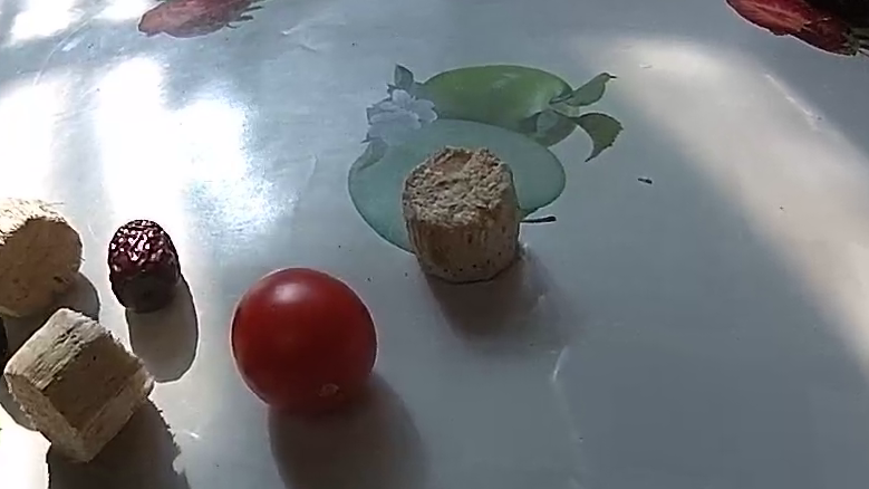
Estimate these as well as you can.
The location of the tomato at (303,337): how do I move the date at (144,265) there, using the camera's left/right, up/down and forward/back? right 4.3 centimeters, down 1.8 centimeters, back 3.1 centimeters
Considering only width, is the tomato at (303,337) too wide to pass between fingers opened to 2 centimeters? yes
